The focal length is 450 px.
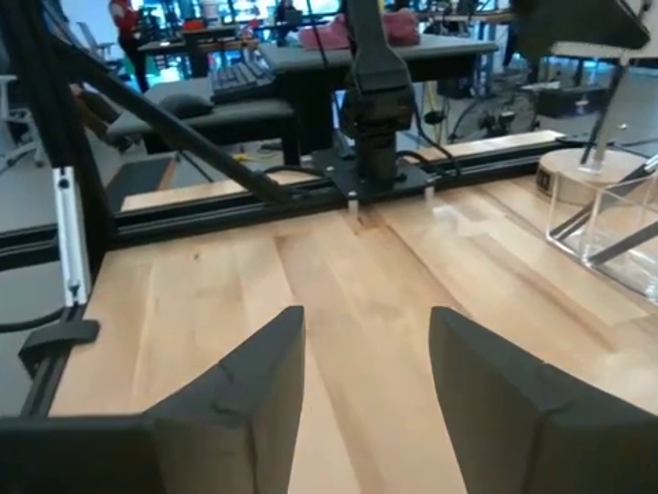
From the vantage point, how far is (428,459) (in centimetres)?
26.4

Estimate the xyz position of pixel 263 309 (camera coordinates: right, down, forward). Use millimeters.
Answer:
(-59, 57, 408)

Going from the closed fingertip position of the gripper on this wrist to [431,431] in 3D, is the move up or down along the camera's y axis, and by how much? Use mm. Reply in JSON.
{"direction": "down", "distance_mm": 98}

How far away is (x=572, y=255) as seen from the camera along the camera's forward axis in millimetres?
447

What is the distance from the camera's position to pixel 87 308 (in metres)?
0.432

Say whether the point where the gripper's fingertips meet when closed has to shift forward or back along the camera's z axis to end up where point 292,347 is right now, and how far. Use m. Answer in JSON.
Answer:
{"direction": "back", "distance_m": 0.027}

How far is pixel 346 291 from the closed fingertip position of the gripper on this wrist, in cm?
31.4

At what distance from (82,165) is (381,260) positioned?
0.339 m

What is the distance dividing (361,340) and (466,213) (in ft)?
0.873

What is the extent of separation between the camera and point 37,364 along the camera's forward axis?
37.3 cm

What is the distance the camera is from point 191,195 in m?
0.646

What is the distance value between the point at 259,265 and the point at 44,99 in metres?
0.271

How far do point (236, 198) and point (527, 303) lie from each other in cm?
37.6

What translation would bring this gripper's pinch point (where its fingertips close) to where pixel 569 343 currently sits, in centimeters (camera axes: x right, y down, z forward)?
(17.4, 5.5, 23.0)

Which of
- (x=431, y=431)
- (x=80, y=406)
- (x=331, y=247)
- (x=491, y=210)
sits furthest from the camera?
(x=491, y=210)

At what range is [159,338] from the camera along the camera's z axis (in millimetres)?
383

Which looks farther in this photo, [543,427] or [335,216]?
[335,216]

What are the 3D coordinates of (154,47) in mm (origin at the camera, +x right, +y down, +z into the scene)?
(-1292, -1476, 3288)

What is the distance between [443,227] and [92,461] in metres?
0.512

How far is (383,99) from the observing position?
0.530 metres

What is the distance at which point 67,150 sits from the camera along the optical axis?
47.0 centimetres

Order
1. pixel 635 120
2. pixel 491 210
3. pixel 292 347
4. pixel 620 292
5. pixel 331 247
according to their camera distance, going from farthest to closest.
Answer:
pixel 635 120, pixel 491 210, pixel 331 247, pixel 620 292, pixel 292 347

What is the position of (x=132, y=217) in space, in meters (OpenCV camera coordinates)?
(-0.249, -0.037, 0.564)

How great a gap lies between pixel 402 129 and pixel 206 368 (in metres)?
0.381

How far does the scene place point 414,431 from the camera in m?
0.282

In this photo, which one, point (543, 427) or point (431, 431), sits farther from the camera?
point (431, 431)
